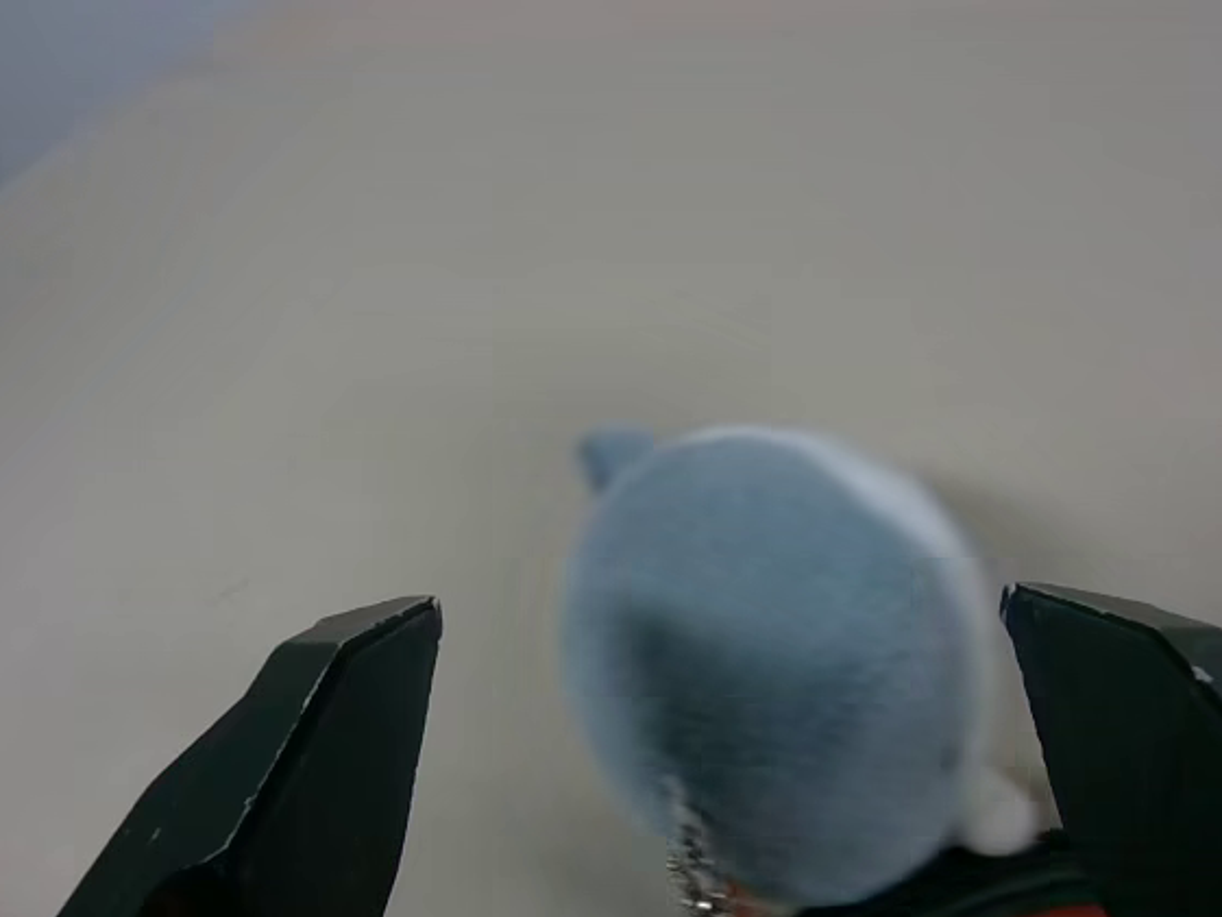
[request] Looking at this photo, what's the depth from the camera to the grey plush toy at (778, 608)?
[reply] 12.3 centimetres.
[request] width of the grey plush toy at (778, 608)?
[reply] 6.3 centimetres.
